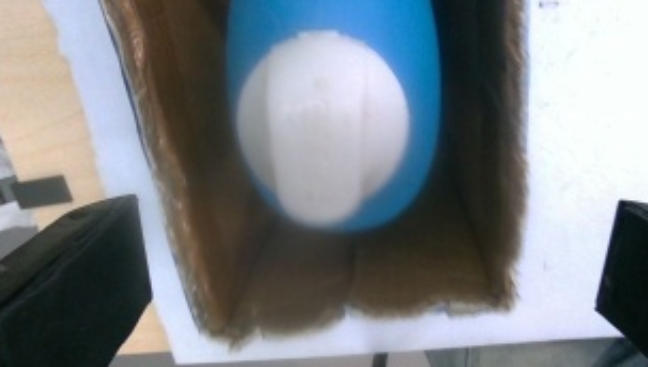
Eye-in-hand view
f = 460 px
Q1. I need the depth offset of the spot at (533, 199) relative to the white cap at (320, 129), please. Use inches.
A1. 7.1 in.

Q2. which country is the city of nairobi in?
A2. kenya

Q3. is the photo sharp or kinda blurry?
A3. it's kinda blurry, with soft edges and not much fine detail.

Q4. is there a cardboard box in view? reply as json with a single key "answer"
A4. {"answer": "yes"}

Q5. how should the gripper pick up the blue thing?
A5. grip its sides gently and lift straight up

